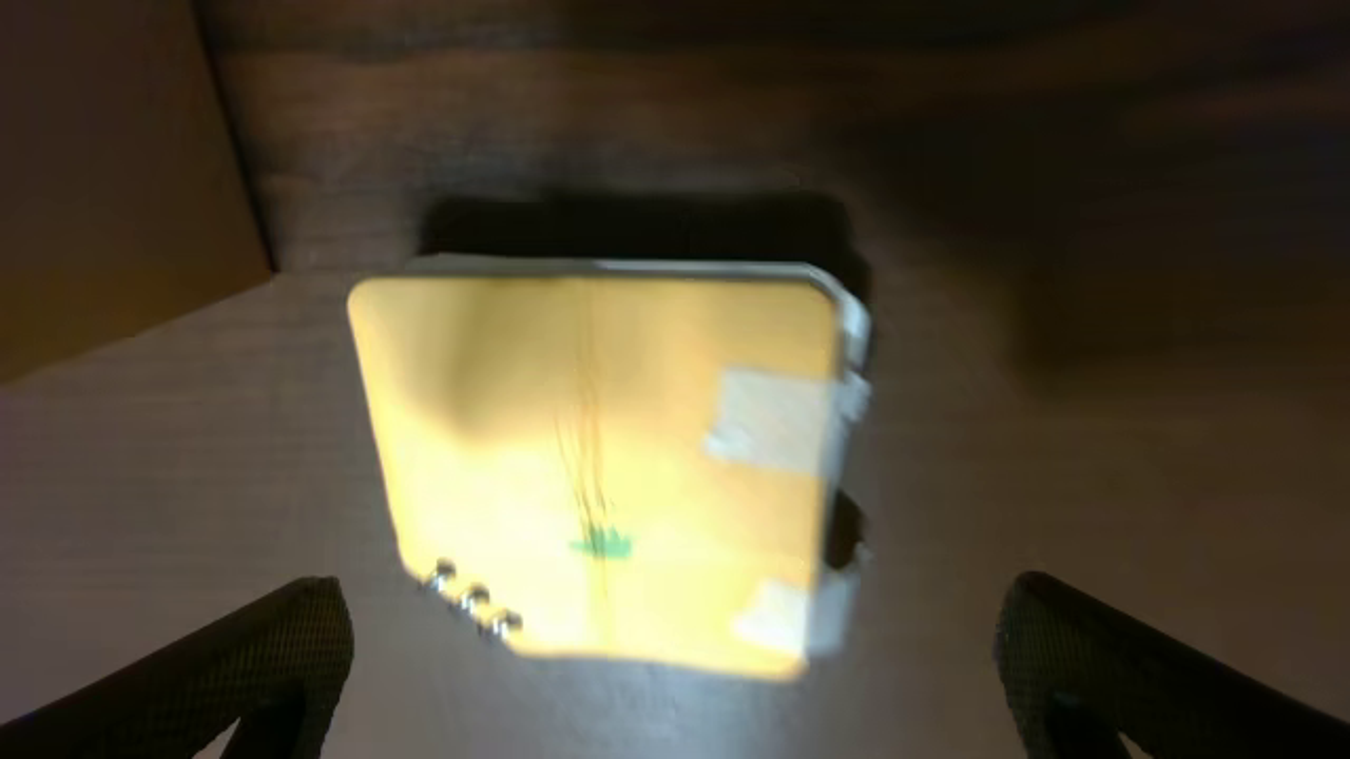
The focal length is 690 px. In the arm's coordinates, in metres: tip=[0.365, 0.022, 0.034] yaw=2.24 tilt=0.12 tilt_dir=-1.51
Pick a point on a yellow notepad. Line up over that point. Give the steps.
Yellow notepad: pixel (602, 403)
Spot straight below the gripper: (684, 522)
Gap right in the image ≈ -0.014 m
Gap up in the image ≈ 0.023 m
Image right, in the arm's axes = (cos(yaw), sin(yaw)) = (cos(2.24), sin(2.24)) = (-0.620, 0.784)
Image up, in the arm's axes = (-sin(yaw), cos(yaw)) = (-0.784, -0.620)
Move = gap right × image right + gap up × image up = -0.014 × (-0.620, 0.784) + 0.023 × (-0.784, -0.620) = (-0.009, -0.025) m
Goal = tip + move = (0.365, 0.022) + (-0.009, -0.025) = (0.356, -0.003) m
Length of the move = √((-0.009)² + (-0.025)²) = 0.027 m
Lined up already (within 0.02 m)? 0.027 ≥ 0.02, so no
